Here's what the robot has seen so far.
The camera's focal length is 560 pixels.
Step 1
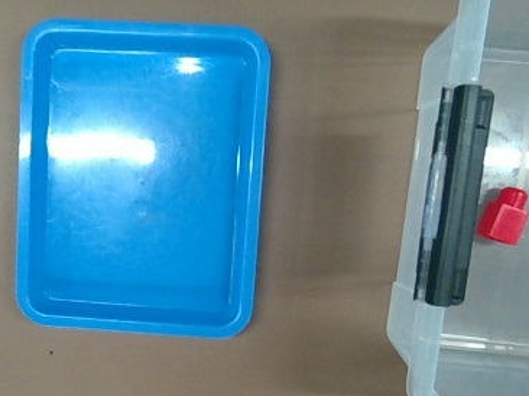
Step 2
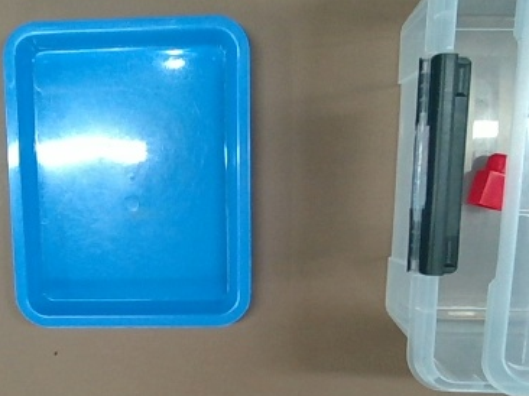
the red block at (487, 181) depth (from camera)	58 cm.
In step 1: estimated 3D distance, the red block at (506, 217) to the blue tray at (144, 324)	40 cm.
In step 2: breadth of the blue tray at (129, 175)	26 cm.
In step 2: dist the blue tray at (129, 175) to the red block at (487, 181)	38 cm.
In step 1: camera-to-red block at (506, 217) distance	58 cm.
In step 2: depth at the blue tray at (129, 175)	64 cm.
